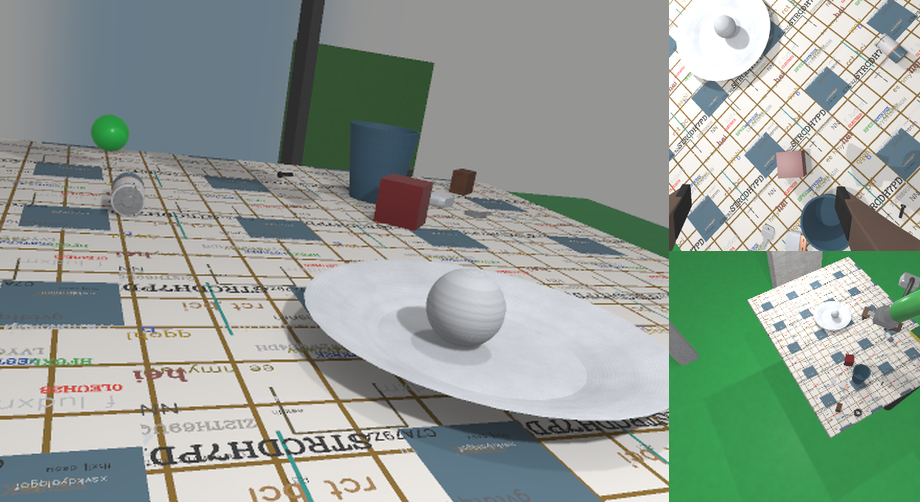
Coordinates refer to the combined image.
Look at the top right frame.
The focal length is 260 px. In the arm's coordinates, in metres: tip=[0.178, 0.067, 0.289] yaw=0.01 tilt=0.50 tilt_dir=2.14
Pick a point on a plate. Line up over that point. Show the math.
Plate: pixel (717, 50)
Going straight down, the gripper lands at: (814, 164)
Gap right in the picture ~ -0.201 m
Gap up in the picture ~ 0.224 m
Picture right, in the arm's axes = (cos(yaw), sin(yaw)) = (cos(0.01), sin(0.01)) = (1.000, 0.010)
Picture up, in the arm's axes = (-sin(yaw), cos(yaw)) = (-0.010, 1.000)
Move = gap right * picture right + gap up * picture up = -0.201 * (1.000, 0.010) + 0.224 * (-0.010, 1.000) = (-0.203, 0.222) m
Goal = tip + move = (0.178, 0.067) + (-0.203, 0.222) = (-0.025, 0.289) m
Length of the move = sqrt((-0.203)**2 + 0.222**2) = 0.301 m
Lined up already (within 0.02 m)? 0.301 >= 0.02, so no
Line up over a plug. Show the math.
Plug: pixel (795, 242)
Going straight down, the gripper lands at: (814, 164)
Gap right in the picture ~ -0.030 m
Gap up in the picture ~ -0.131 m
Picture right, in the arm's axes = (cos(yaw), sin(yaw)) = (cos(0.01), sin(0.01)) = (1.000, 0.010)
Picture up, in the arm's axes = (-sin(yaw), cos(yaw)) = (-0.010, 1.000)
Move = gap right * picture right + gap up * picture up = -0.030 * (1.000, 0.010) + (-0.131) * (-0.010, 1.000) = (-0.029, -0.131) m
Goal = tip + move = (0.178, 0.067) + (-0.029, -0.131) = (0.149, -0.064) m
Length of the move = sqrt((-0.029)**2 + (-0.131)**2) = 0.134 m
Lined up already (within 0.02 m)? 0.134 >= 0.02, so no
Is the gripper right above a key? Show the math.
Key: pixel (766, 235)
Going straight down, the gripper lands at: (814, 164)
Gap right in the picture ~ -0.084 m
Gap up in the picture ~ -0.126 m
Picture right, in the arm's axes = (cos(yaw), sin(yaw)) = (cos(0.01), sin(0.01)) = (1.000, 0.010)
Picture up, in the arm's axes = (-sin(yaw), cos(yaw)) = (-0.010, 1.000)
Move = gap right * picture right + gap up * picture up = -0.084 * (1.000, 0.010) + (-0.126) * (-0.010, 1.000) = (-0.083, -0.127) m
Goal = tip + move = (0.178, 0.067) + (-0.083, -0.127) = (0.095, -0.060) m
Length of the move = sqrt((-0.083)**2 + (-0.127)**2) = 0.152 m
Lined up (within 0.02 m)? 0.152 >= 0.02, so no
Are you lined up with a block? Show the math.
Block: pixel (791, 164)
Going straight down, the gripper lands at: (814, 164)
Gap right in the picture ~ -0.034 m
Gap up in the picture ~ 0.001 m
Picture right, in the arm's axes = (cos(yaw), sin(yaw)) = (cos(0.01), sin(0.01)) = (1.000, 0.010)
Picture up, in the arm's axes = (-sin(yaw), cos(yaw)) = (-0.010, 1.000)
Move = gap right * picture right + gap up * picture up = -0.034 * (1.000, 0.010) + 0.001 * (-0.010, 1.000) = (-0.034, 0.001) m
Goal = tip + move = (0.178, 0.067) + (-0.034, 0.001) = (0.144, 0.068) m
Length of the move = sqrt((-0.034)**2 + 0.001**2) = 0.034 m
Lined up (within 0.02 m)? 0.034 >= 0.02, so no
